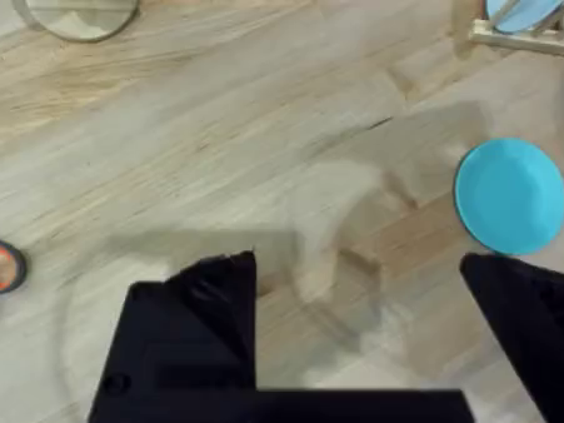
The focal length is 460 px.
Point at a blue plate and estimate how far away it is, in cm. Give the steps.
Pixel: (508, 180)
Opposite edges: (468, 154), (552, 238)
Apparent size = √((552 − 468)² + (238 − 154)²) = 119 px
Physical size ≈ 11.5 cm
Depth = focal length × physical size ÷ apparent size = 460 × 11.5 ÷ 119 = 44.5 cm
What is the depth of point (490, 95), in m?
0.462
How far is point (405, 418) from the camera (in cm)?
10.8
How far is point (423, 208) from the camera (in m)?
0.439
